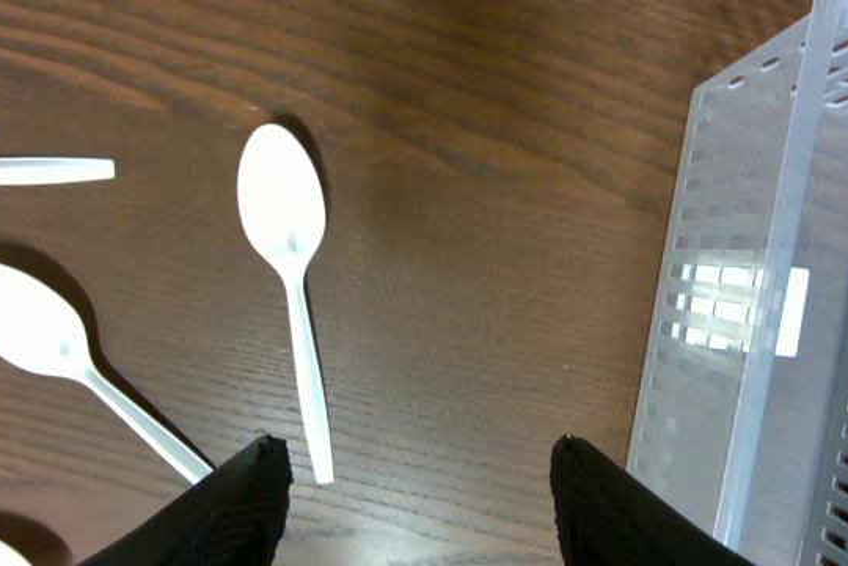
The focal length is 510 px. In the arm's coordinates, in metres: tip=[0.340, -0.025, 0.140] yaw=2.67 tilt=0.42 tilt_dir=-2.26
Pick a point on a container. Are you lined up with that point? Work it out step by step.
Container: pixel (773, 448)
Where the gripper would land: (384, 338)
Offset right in the image ≈ 0.205 m
Offset up in the image ≈ -0.058 m
Image right, in the arm's axes = (cos(yaw), sin(yaw)) = (cos(2.67), sin(2.67)) = (-0.891, 0.454)
Image up, in the arm's axes = (-sin(yaw), cos(yaw)) = (-0.454, -0.891)
Move = offset right × image right + offset up × image up = 0.205 × (-0.891, 0.454) + (-0.058) × (-0.454, -0.891) = (-0.156, 0.145) m
Target = tip + move = (0.340, -0.025) + (-0.156, 0.145) = (0.184, 0.120) m
Length of the move = √((-0.156)² + 0.145²) = 0.213 m
Lined up (within 0.02 m)? 0.213 ≥ 0.02, so no
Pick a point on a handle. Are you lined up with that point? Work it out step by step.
Handle: pixel (305, 352)
Where the gripper would land: (384, 338)
Offset right in the image ≈ -0.037 m
Offset up in the image ≈ -0.007 m
Image right, in the arm's axes = (cos(yaw), sin(yaw)) = (cos(2.67), sin(2.67)) = (-0.891, 0.454)
Image up, in the arm's axes = (-sin(yaw), cos(yaw)) = (-0.454, -0.891)
Move = offset right × image right + offset up × image up = -0.037 × (-0.891, 0.454) + (-0.007) × (-0.454, -0.891) = (0.036, -0.011) m
Target = tip + move = (0.340, -0.025) + (0.036, -0.011) = (0.376, -0.036) m
Length of the move = √(0.036² + (-0.011)²) = 0.038 m
Lined up (within 0.02 m)? 0.038 ≥ 0.02, so no
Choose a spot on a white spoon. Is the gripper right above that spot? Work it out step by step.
White spoon: pixel (280, 197)
Where the gripper would land: (384, 338)
Offset right in the image ≈ -0.047 m
Offset up in the image ≈ 0.066 m
Image right, in the arm's axes = (cos(yaw), sin(yaw)) = (cos(2.67), sin(2.67)) = (-0.891, 0.454)
Image up, in the arm's axes = (-sin(yaw), cos(yaw)) = (-0.454, -0.891)
Move = offset right × image right + offset up × image up = -0.047 × (-0.891, 0.454) + 0.066 × (-0.454, -0.891) = (0.012, -0.080) m
Target = tip + move = (0.340, -0.025) + (0.012, -0.080) = (0.352, -0.105) m
Length of the move = √(0.012² + (-0.080)²) = 0.081 m
Lined up (within 0.02 m)? 0.081 ≥ 0.02, so no
